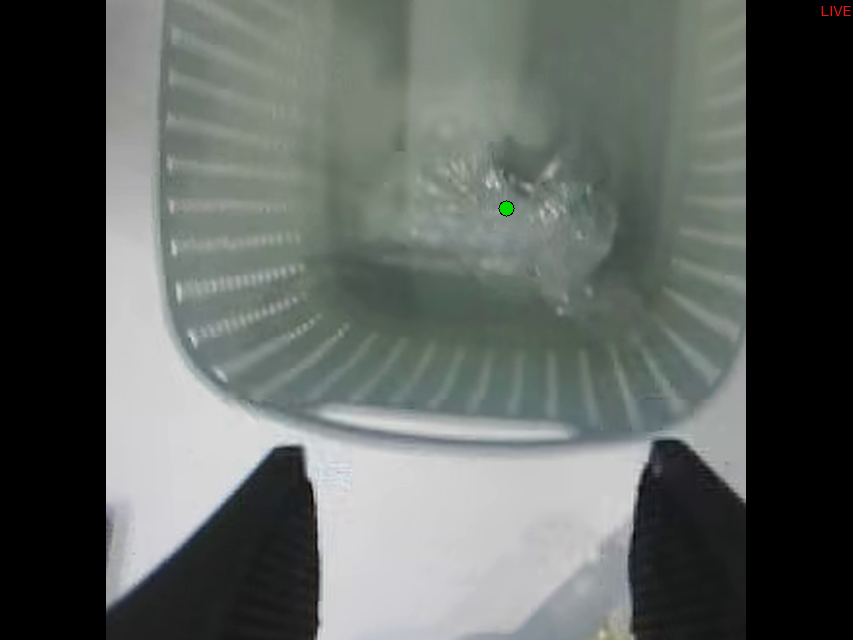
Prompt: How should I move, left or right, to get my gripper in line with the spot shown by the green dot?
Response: Right

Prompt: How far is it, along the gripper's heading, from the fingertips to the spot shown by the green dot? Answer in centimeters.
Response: Around 16.0 cm

